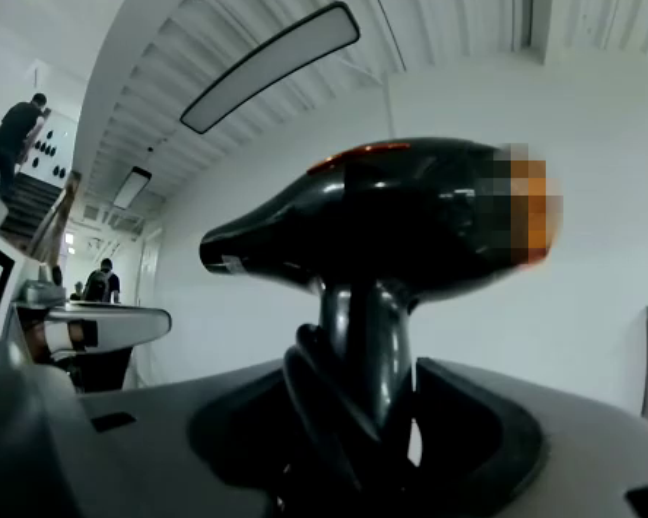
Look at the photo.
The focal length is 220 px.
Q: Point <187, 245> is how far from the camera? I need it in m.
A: about 1.971 m
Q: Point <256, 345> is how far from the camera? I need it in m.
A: about 1.238 m
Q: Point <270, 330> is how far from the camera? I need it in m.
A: about 1.196 m
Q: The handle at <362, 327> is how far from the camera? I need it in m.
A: about 0.088 m
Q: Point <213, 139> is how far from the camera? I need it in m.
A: about 1.757 m
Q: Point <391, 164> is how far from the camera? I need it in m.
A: about 0.088 m
